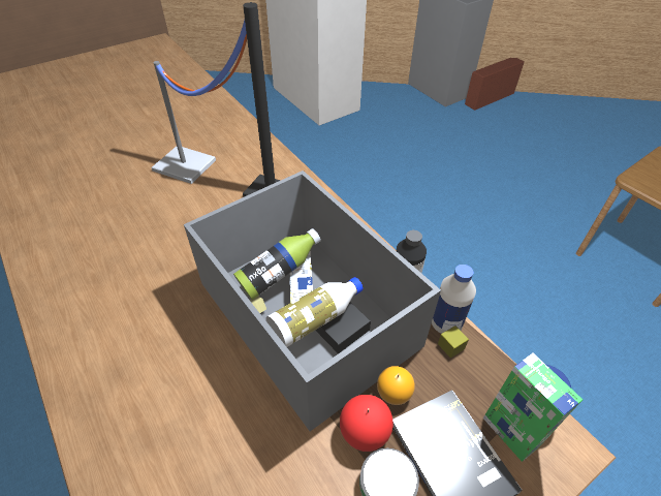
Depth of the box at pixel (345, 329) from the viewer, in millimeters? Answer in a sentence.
Relative to the camera, the box at pixel (345, 329) sits at a depth of 844 millimetres.

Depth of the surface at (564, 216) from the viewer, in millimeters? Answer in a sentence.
Relative to the camera, the surface at (564, 216) sits at a depth of 2454 millimetres.

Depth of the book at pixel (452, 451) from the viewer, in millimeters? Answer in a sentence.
Relative to the camera, the book at pixel (452, 451) sits at a depth of 716 millimetres.

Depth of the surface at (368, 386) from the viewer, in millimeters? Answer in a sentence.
Relative to the camera, the surface at (368, 386) sits at a depth of 800 millimetres.

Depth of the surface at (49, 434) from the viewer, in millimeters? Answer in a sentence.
Relative to the camera, the surface at (49, 434) sits at a depth of 1662 millimetres.

